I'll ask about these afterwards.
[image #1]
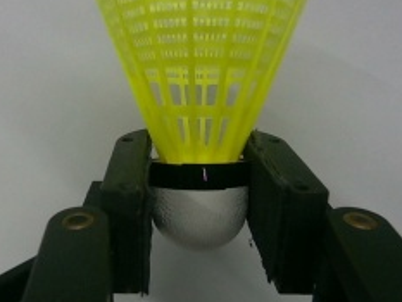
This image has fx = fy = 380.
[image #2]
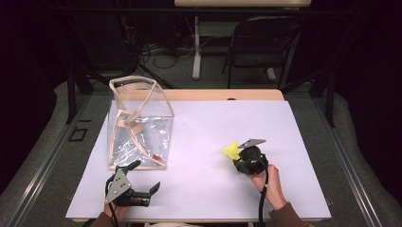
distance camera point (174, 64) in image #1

2.6 inches

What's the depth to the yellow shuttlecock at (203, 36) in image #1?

2.5 inches

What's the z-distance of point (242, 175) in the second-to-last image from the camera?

3.2 inches

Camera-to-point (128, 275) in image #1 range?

2.8 inches

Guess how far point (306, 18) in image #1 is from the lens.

6.6 inches

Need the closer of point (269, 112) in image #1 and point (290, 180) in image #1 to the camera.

Point (290, 180) in image #1

